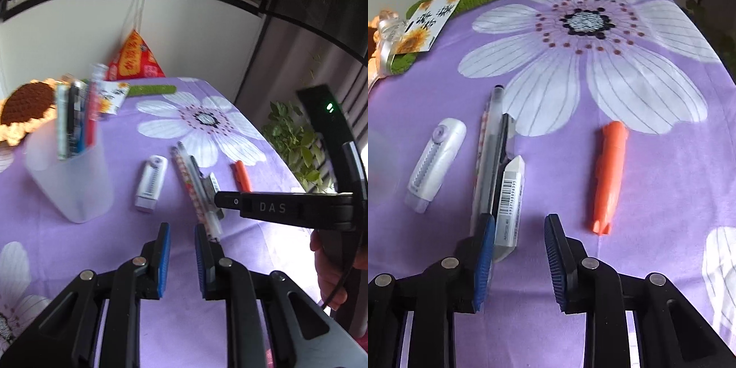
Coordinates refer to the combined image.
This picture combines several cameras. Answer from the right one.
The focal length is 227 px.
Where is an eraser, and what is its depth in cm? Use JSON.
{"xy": [510, 202], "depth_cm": 13.1}
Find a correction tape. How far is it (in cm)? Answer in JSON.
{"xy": [437, 165], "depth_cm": 16.2}
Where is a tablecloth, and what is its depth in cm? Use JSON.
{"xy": [650, 169], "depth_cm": 12.0}
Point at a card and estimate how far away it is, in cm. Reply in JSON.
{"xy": [428, 25], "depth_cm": 23.7}
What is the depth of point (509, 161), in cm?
14.8
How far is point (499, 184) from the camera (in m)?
0.139
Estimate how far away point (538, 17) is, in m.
0.203
